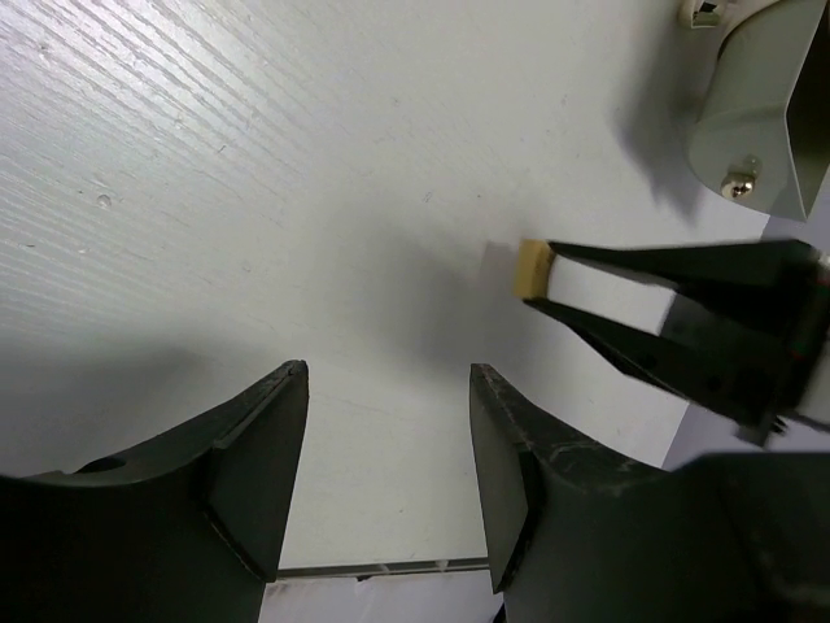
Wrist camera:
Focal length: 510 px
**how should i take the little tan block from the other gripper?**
grip its free sides gently, then let the other gripper release

**What is the length of the object at [532, 269] at its widest or tallest, whichever is longer? Measure in millimetres. Tell me briefly.**
Maybe 32 millimeters.

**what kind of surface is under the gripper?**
a shiny white, slightly textured surface

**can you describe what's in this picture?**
a black gripper is open over a shiny white surface, while another dark gripper on the right holds a small tan block near a grey metal part with a screw.

